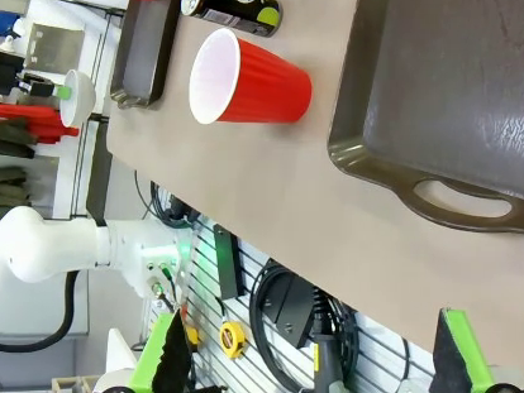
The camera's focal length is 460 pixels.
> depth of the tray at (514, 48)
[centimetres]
31.2cm.
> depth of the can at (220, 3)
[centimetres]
49.6cm.
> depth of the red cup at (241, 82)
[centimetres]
42.1cm.
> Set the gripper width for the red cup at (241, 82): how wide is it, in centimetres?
7.9cm.
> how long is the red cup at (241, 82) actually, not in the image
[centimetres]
12.8cm.
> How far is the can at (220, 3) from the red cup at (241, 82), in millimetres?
142mm.
